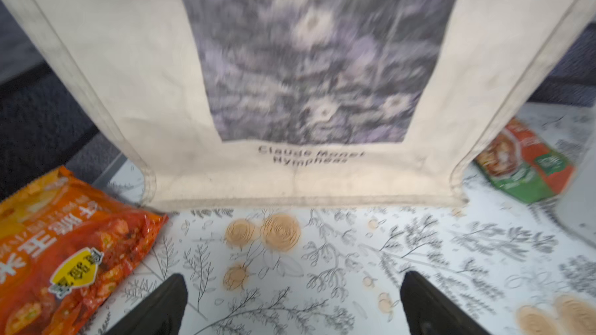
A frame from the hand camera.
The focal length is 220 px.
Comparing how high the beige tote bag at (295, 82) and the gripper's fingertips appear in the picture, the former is higher.
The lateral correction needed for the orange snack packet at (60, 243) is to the left.
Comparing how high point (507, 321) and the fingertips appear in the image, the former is lower.
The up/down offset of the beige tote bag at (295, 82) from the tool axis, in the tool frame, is 61 mm up.
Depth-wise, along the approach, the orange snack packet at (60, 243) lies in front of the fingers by 62 mm.
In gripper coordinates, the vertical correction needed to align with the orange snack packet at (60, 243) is 45 mm down.
